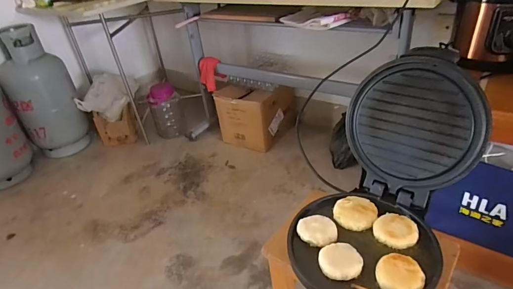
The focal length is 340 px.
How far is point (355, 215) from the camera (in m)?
0.64
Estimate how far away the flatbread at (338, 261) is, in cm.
55.7
